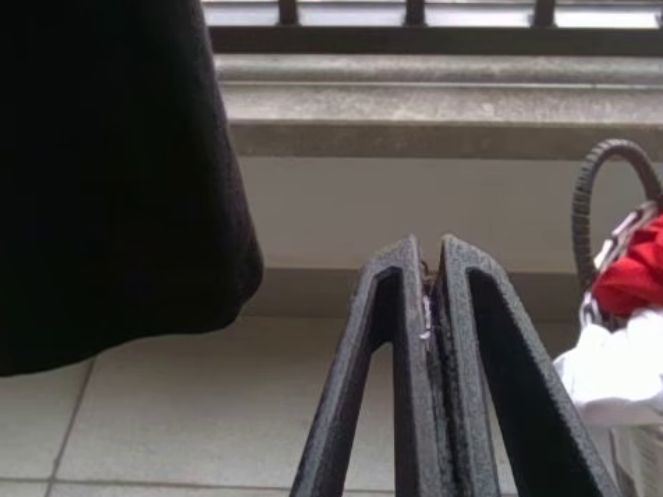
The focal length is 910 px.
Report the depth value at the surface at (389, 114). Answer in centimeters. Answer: 88.9 centimeters.
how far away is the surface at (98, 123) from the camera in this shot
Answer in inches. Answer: 11.1 inches.
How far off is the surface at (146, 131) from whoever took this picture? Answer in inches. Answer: 11.2 inches.
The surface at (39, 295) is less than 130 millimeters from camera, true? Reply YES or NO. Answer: NO.
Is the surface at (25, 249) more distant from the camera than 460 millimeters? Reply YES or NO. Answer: NO.
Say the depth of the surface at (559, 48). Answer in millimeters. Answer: 916 millimeters.
